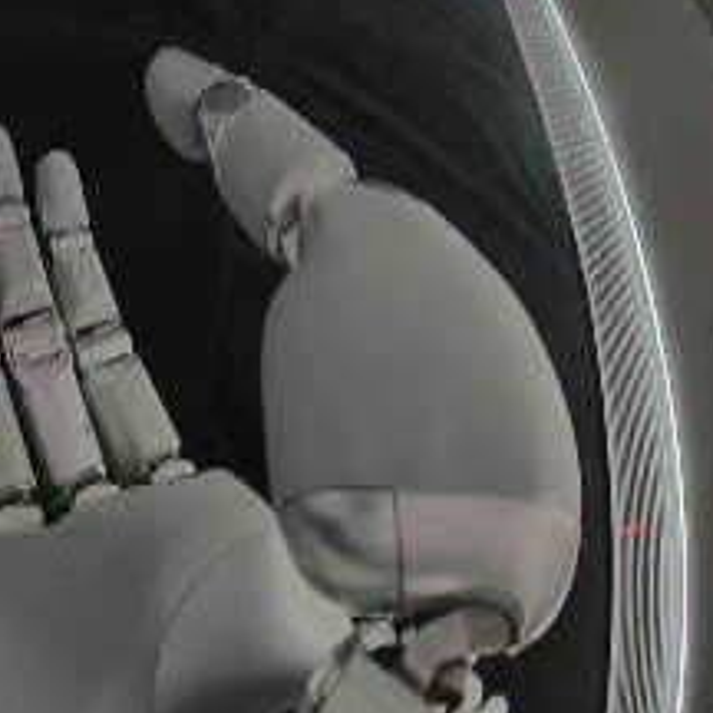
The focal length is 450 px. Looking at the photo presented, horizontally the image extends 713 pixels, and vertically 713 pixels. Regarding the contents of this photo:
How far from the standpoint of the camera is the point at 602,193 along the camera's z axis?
154.9cm

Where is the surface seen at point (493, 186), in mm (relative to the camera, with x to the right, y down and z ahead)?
(414, -369, 1266)

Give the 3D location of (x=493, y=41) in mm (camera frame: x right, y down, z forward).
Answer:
(635, -983, 1664)

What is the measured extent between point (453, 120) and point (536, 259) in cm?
41.5

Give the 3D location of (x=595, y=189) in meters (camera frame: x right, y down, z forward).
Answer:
(0.923, -0.431, 1.568)

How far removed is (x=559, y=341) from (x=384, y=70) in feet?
2.61

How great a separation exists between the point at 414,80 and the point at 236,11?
1.797 feet

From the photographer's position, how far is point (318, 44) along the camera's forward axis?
2.998 ft

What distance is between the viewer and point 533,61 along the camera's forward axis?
1.83 meters

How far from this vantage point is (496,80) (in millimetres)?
1535

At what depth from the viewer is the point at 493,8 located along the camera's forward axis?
1.83 metres

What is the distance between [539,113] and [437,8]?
2.026ft

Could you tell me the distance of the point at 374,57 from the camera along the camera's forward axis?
1.04 meters

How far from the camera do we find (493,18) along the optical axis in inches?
70.06

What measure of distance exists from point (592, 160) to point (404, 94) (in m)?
0.94

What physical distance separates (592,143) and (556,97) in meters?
0.26

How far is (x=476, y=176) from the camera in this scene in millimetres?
1215

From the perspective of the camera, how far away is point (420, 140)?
1.07m
